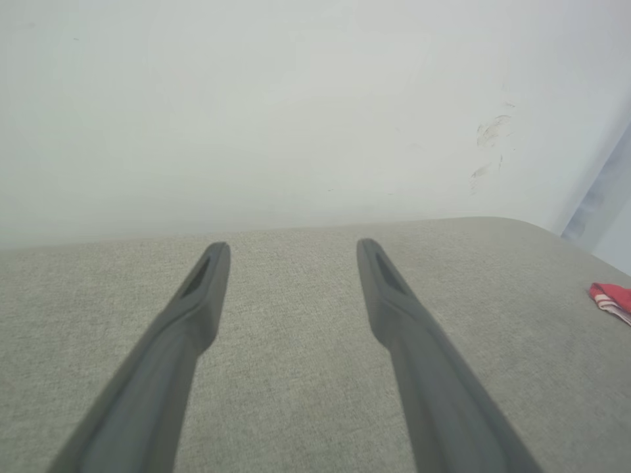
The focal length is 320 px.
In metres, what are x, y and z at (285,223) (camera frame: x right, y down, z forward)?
(-0.055, -0.025, 0.591)

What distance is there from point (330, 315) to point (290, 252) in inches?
3.89

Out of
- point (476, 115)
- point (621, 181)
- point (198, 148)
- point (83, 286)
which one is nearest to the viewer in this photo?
point (83, 286)

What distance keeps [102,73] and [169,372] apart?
44.1 cm

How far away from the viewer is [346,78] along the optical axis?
492 millimetres

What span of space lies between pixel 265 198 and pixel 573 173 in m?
0.848

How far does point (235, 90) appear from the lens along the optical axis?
0.440 metres

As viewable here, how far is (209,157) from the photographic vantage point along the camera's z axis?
1.553 feet

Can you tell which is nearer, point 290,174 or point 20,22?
point 20,22

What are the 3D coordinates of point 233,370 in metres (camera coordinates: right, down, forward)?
(-0.053, 0.086, 0.207)

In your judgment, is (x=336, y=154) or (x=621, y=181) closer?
(x=336, y=154)

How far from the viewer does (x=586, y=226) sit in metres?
0.947

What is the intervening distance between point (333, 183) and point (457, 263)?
0.278 m

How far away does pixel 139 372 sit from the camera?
0.206 feet

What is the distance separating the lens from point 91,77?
0.367m

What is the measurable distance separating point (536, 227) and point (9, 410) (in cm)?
64.4

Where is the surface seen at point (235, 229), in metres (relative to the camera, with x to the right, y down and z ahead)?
(-0.138, -0.013, 0.554)

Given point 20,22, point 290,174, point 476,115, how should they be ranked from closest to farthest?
point 20,22
point 290,174
point 476,115

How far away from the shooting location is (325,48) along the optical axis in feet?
1.496

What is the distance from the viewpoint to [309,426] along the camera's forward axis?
18.6 centimetres

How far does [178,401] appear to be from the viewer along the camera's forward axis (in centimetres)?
6.8

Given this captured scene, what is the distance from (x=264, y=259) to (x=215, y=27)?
0.303 metres

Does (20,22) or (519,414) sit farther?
(20,22)
